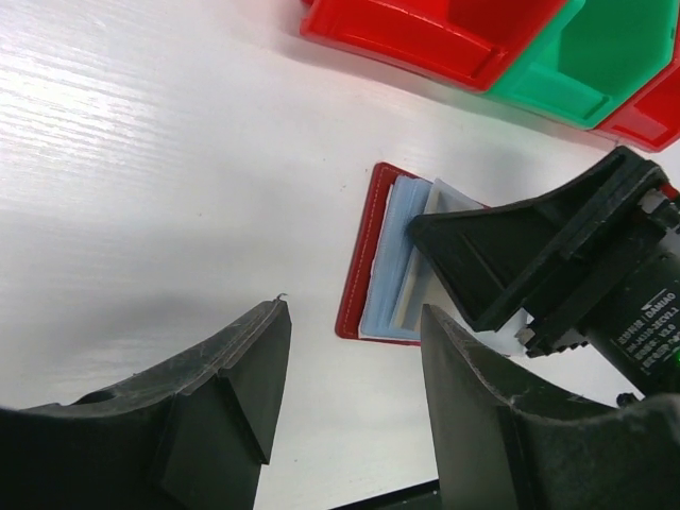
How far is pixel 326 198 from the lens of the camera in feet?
0.829

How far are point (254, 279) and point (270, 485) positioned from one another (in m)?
0.117

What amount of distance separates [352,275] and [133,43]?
0.503 feet

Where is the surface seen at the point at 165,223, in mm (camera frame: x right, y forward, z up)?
(-77, 209, 14)

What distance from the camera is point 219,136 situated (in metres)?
0.217

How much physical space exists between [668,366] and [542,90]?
0.176 meters

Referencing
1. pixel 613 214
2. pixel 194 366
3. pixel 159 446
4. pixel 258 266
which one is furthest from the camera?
pixel 258 266

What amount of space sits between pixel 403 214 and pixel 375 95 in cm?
7.0

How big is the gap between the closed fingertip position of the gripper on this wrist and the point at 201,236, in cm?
10.1

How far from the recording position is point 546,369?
0.398 meters

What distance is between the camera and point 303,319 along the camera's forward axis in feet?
0.833

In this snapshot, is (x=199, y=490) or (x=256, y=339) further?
(x=256, y=339)

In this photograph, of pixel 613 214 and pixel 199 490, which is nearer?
pixel 199 490

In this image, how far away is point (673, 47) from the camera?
0.926ft

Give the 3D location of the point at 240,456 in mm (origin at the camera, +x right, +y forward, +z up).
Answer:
(-21, 98, -43)

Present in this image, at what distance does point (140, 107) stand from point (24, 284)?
0.084m

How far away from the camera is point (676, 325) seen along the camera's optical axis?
0.181 metres

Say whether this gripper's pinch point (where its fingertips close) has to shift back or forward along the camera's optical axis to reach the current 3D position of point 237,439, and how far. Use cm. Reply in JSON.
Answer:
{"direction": "back", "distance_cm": 5.3}

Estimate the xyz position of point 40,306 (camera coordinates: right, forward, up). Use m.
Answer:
(-0.118, 0.188, -0.020)

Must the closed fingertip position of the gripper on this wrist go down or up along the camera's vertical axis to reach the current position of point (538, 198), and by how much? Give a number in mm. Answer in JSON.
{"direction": "up", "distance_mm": 44}

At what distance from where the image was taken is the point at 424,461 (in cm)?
32.4

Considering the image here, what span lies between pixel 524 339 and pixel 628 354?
0.044m

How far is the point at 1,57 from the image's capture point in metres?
0.172

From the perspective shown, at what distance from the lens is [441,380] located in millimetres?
103

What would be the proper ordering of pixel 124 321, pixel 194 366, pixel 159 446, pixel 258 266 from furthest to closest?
pixel 258 266
pixel 124 321
pixel 194 366
pixel 159 446

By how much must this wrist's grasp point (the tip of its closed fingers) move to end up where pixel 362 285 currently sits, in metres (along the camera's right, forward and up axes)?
(0.009, 0.121, 0.000)

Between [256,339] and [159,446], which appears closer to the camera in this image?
[159,446]
